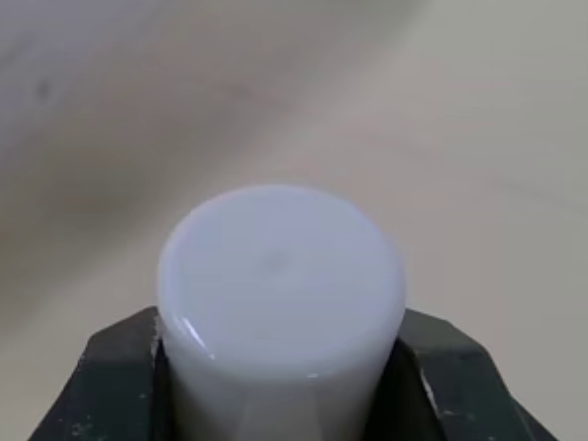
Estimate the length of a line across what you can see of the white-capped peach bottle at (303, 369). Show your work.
True size ≈ 2.1 cm
Edges: (171, 369), (382, 369)
Size in pixels = 382 - 171 = 211 px
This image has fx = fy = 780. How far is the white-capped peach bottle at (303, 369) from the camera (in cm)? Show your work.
Distance = focal length * true size / size in pixels = 780 * 2.1 / 211 = 7.8 cm
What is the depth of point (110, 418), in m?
0.070
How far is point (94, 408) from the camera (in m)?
0.071
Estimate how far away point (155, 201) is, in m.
0.235
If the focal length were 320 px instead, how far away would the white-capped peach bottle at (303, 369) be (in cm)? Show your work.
Distance = focal length * true size / size in pixels = 320 * 2.1 / 211 = 3.2 cm
